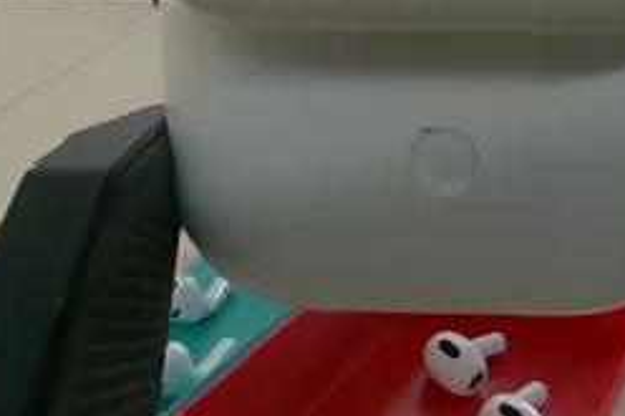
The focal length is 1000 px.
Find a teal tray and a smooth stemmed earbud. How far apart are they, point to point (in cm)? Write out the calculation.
Teal tray: pixel (228, 321), depth ~ 30.4 cm
Smooth stemmed earbud: pixel (457, 364), depth ~ 28.5 cm
Offset across the image ~ 6.9 cm
Depth offset = 30.4 - 28.5 = 1.9 cm
Straight-line distance = sqrt(offset across the image**2 + depth offset**2) = sqrt(6.9**2 + 1.9**2) = 7.2 cm
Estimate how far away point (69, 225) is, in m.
0.073
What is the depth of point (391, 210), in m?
0.086
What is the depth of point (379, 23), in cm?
8.1
